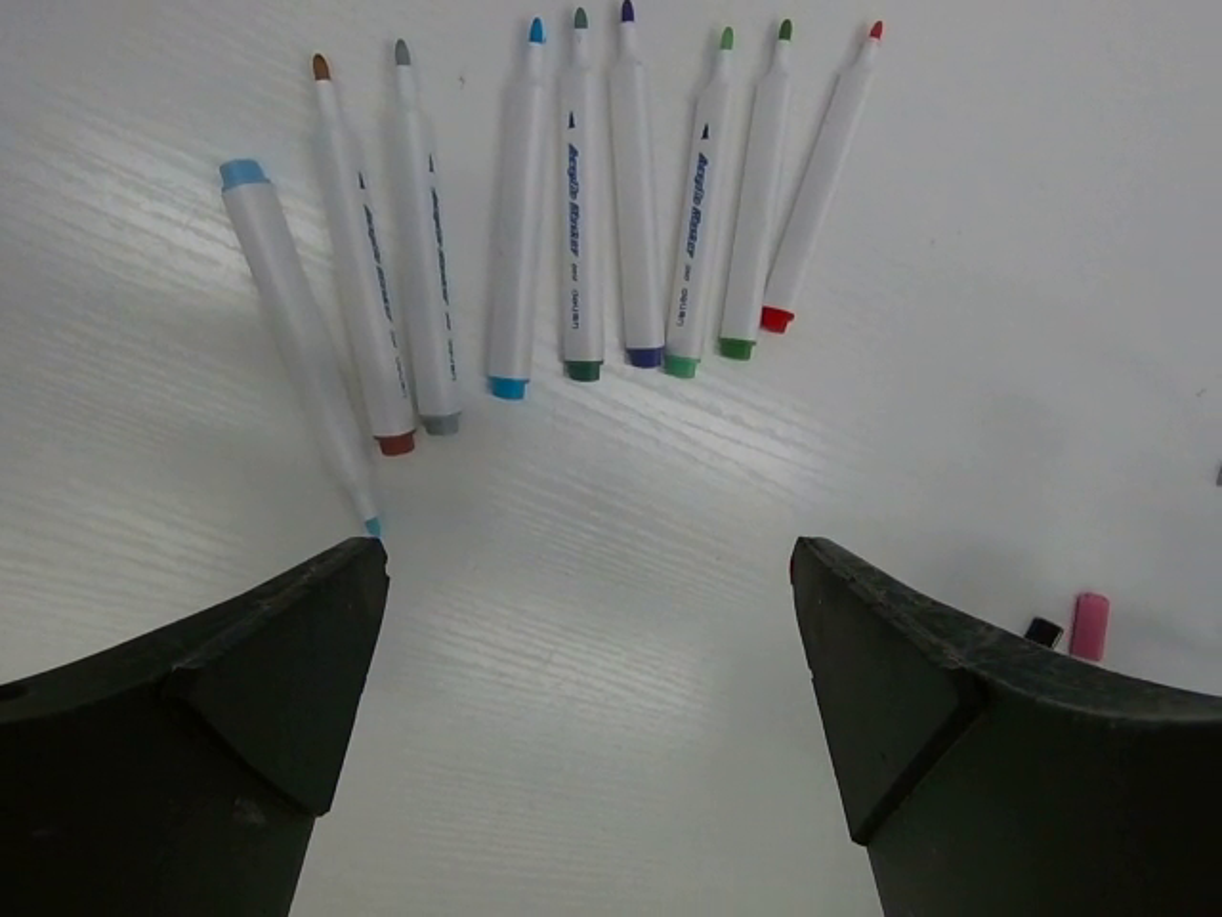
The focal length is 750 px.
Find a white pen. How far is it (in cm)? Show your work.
Pixel: (346, 195)
Endpoints: (313, 62), (400, 454)
Span in pixels = √((400 − 313)² + (454 − 62)²) = 402 px
Actual span ≈ 11.0 cm
Distance = focal length × actual span ÷ span in pixels = 750 × 11.0 ÷ 402 = 20.5 cm
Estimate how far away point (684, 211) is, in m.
0.245
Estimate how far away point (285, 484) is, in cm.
22.2
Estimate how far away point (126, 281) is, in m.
0.198
